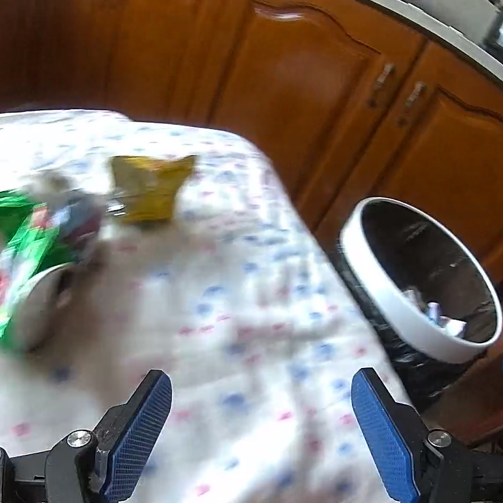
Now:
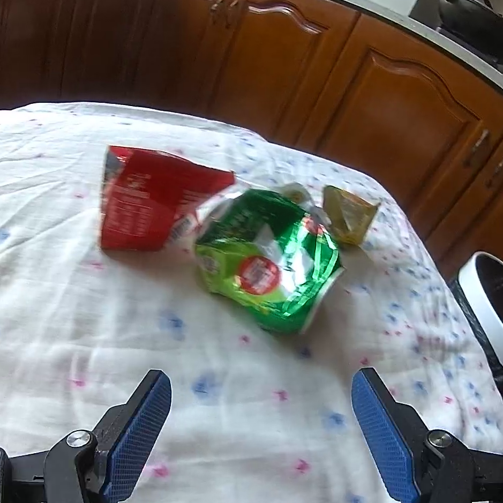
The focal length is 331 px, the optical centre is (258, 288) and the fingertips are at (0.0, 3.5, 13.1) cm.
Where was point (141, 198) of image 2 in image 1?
out of view
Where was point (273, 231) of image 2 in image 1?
[6, 236]
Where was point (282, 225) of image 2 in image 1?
[16, 226]
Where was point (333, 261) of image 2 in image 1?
[40, 260]
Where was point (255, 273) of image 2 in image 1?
out of view
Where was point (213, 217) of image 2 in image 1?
out of view
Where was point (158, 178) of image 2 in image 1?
out of view
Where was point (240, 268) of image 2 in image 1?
out of view
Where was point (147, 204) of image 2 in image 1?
out of view
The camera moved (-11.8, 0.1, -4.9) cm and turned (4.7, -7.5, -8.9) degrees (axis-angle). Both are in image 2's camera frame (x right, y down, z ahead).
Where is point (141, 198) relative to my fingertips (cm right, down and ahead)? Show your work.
Match in image 1: out of view, so can't triangulate
Depth: about 16.7 cm
Right of the camera: about -6.3 cm
Down from the camera: about -4.9 cm
Offset = (right, down, depth) - fingertips = (-6.3, -4.9, 16.7) - (0.0, 3.5, 13.1) = (-6.3, -8.4, 3.6) cm
Is that point where the fingertips would close? no
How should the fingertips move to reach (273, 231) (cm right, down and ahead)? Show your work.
Match in image 1: (6, 236)
Lens distortion: too large to triangulate
Depth: about 20.1 cm
Right of the camera = (x - centre x) * depth / focal length = (273 - 258) * 20.1 / 331 = 0.9 cm
Down from the camera = (y - centre y) * depth / focal length = (231 - 288) * 20.1 / 331 = -3.5 cm
Offset = (right, down, depth) - fingertips = (0.9, -3.5, 20.1) - (0.0, 3.5, 13.1) = (0.9, -7.0, 7.0) cm
Is that point where the fingertips would close? no
